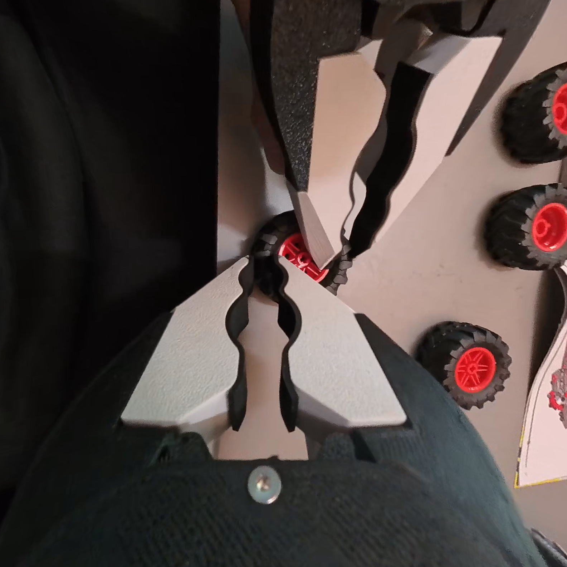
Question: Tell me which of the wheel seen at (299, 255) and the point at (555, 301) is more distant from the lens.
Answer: The point at (555, 301).

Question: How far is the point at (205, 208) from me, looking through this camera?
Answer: About 175mm.

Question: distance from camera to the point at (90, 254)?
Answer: About 175mm.

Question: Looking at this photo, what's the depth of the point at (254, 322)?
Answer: About 177mm.

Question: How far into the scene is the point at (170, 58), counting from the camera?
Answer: About 168mm.

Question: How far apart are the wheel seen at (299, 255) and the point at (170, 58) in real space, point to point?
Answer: About 143mm.

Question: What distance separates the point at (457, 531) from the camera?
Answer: About 47mm.

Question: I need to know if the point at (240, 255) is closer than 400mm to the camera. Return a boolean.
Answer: True

